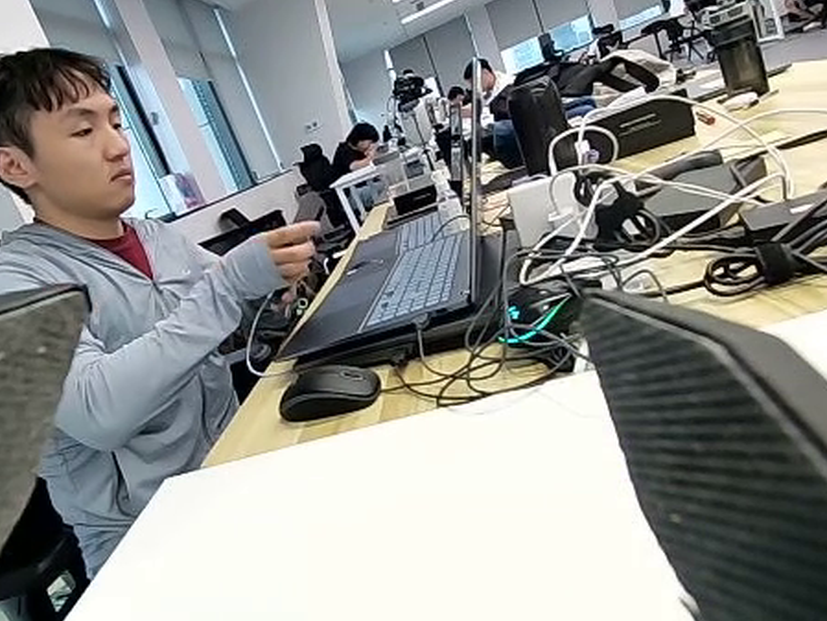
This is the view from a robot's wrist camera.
the mouse at (326,391) maximum length = 10.9cm
range to the mouse at (326,391) = 58.8cm
